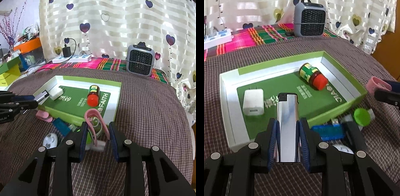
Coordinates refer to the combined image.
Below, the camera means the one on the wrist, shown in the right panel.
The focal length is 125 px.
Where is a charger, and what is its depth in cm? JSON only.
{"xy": [254, 102], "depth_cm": 18.7}
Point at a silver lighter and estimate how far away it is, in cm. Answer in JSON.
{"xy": [287, 126], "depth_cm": 11.8}
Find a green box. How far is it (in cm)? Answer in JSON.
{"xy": [344, 71], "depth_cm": 24.3}
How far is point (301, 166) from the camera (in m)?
0.145
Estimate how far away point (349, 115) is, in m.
0.174
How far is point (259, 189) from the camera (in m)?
0.118
